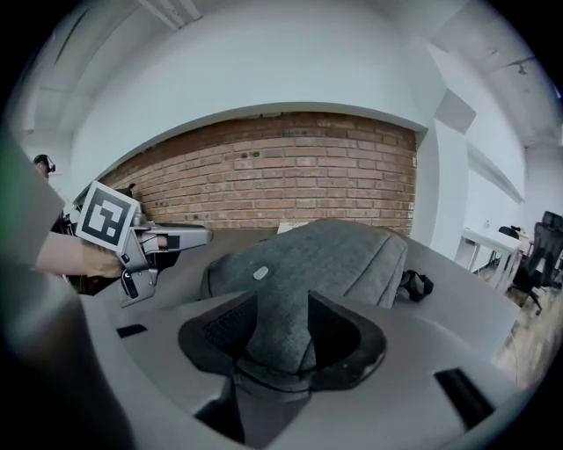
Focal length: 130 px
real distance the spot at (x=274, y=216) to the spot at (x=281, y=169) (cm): 27.8
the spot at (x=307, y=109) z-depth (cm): 55.9
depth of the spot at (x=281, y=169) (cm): 71.8
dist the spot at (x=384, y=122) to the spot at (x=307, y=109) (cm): 50.7
